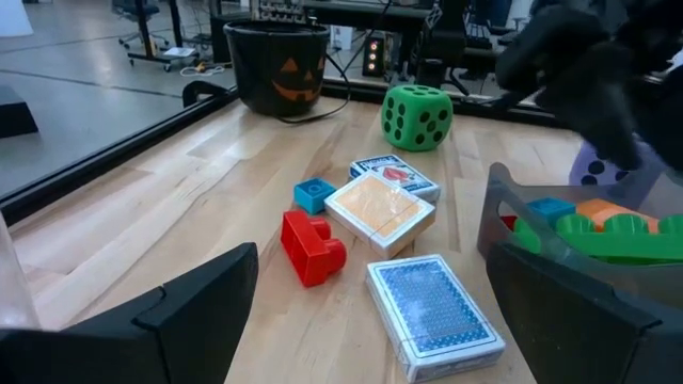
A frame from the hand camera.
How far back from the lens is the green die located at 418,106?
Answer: 48.4 cm
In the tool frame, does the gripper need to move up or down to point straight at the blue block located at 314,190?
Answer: down
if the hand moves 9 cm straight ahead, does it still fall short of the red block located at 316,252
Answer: yes
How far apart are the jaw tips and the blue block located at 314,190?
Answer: 26.9 cm
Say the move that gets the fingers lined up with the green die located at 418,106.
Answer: 9.2 cm to the right, 0.7 cm up
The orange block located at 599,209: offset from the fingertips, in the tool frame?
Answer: 21.3 cm to the right, 5.9 cm down, 18.2 cm forward
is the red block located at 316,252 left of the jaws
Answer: yes
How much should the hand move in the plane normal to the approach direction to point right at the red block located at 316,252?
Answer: 3.3 cm to the left, 8.0 cm down
